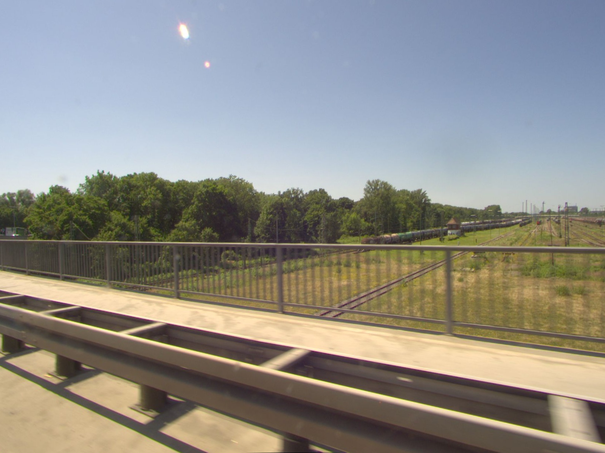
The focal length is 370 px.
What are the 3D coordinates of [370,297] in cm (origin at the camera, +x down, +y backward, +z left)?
(905, -4912, -896)

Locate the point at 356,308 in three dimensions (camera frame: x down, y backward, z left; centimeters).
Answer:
(886, -4154, -601)

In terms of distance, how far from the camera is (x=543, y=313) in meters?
37.7

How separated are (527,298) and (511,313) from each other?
27.8 feet

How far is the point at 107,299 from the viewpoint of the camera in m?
6.83

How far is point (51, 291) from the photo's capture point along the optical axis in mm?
7792

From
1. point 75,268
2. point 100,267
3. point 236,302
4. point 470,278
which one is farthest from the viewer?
point 470,278

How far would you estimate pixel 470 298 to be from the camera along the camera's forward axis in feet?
151

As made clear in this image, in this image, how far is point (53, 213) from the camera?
76141 millimetres

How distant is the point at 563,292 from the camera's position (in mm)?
45396

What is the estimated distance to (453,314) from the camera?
38106 millimetres

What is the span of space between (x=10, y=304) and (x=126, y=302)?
2.34 meters

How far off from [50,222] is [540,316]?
81.1 meters

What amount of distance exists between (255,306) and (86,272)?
34.8m

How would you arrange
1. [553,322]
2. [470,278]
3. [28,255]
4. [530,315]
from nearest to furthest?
[28,255] < [553,322] < [530,315] < [470,278]

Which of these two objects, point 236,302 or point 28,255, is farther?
point 236,302

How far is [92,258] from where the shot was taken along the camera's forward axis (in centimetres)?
839

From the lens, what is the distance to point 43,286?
8.44m

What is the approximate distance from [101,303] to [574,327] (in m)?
38.7

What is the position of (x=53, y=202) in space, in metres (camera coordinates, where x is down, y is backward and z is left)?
(-4.93, -78.03, 53.25)

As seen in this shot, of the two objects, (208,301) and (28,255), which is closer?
(28,255)

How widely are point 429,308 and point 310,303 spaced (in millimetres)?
13393
